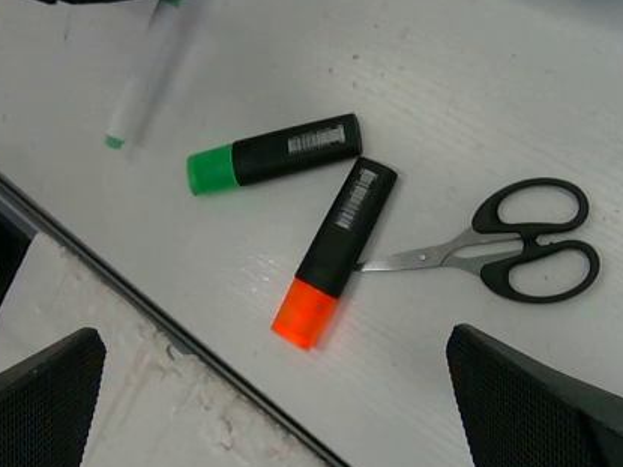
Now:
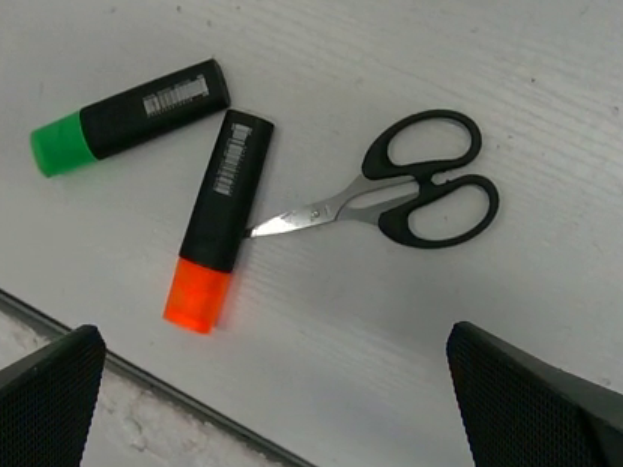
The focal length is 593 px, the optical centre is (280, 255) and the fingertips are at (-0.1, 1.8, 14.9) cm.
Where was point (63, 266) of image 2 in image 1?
[191, 273]
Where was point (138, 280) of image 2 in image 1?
[255, 293]
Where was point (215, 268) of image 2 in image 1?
[326, 291]
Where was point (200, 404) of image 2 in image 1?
[285, 418]
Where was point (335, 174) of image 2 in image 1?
[447, 225]
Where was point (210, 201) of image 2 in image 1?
[331, 233]
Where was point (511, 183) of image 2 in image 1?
[614, 253]
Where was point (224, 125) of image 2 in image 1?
[354, 169]
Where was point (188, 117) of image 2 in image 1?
[324, 159]
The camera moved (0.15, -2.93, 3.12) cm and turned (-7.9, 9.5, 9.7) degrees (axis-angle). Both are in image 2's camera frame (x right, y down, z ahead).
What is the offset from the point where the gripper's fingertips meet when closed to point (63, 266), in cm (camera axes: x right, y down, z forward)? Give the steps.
In image 1: (191, 273)
Lens distortion: small
Corrected for the turn = (191, 273) rotated by (7.9, -9.5, -9.7) degrees = (84, 214)
Disparity in y = 214 - 266 = -52 px
Pixels from centre = 214 - 255 = -41 px
Depth = (focal length * move down - pixels from centre * move ahead) / disparity = (593 * (-2.93) - (-41) * 3.12) / (-52) = (-1737.49 - (-127.92)) / (-52) = -1609.57 / (-52) = 31.0 cm
Right of the camera = (x - centre x) * depth / focal length = (63 - 280) * 31.0 / 593 = -11.3 cm
Down from the camera = (y - centre y) * depth / focal length = (266 - 255) * 31.0 / 593 = 0.6 cm
From the fingertips = (right, down, depth) - fingertips = (-11.3, 0.6, 31.0) - (-0.1, 1.8, 14.9) = (-11.2, -1.2, 16.1) cm
Between the fingers? no
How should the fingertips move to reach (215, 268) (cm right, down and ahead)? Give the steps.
In image 1: (326, 291)
Lens distortion: small
Corrected for the turn = (326, 291) rotated by (7.9, -9.5, -9.7) degrees = (226, 209)
Disparity in y = 209 - 268 = -59 px
Pixels from centre = 209 - 255 = -46 px
Depth = (focal length * move down - pixels from centre * move ahead) / disparity = (593 * (-2.93) - (-46) * 3.12) / (-59) = (-1737.49 - (-143.52)) / (-59) = -1593.97 / (-59) = 27.0 cm
Right of the camera = (x - centre x) * depth / focal length = (215 - 280) * 27.0 / 593 = -3.0 cm
Down from the camera = (y - centre y) * depth / focal length = (268 - 255) * 27.0 / 593 = 0.6 cm
From the fingertips = (right, down, depth) - fingertips = (-3.0, 0.6, 27.0) - (-0.1, 1.8, 14.9) = (-2.9, -1.2, 12.1) cm
Between the fingers? no
